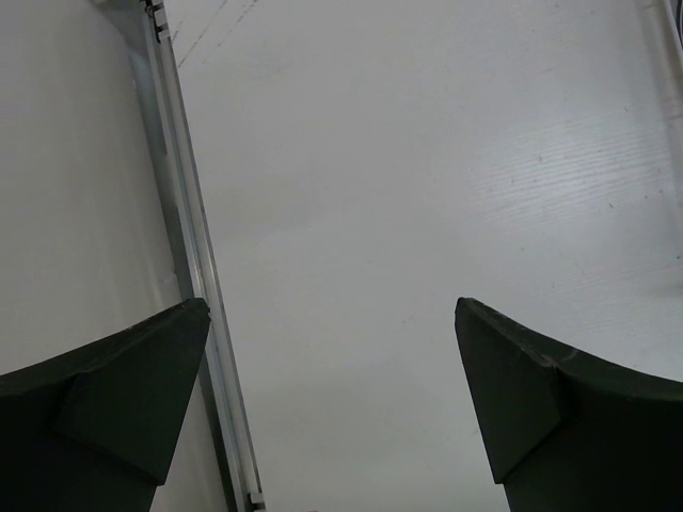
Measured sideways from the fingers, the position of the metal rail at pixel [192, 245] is 18.1 cm to the left.
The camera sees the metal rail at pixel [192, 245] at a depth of 51.5 cm.
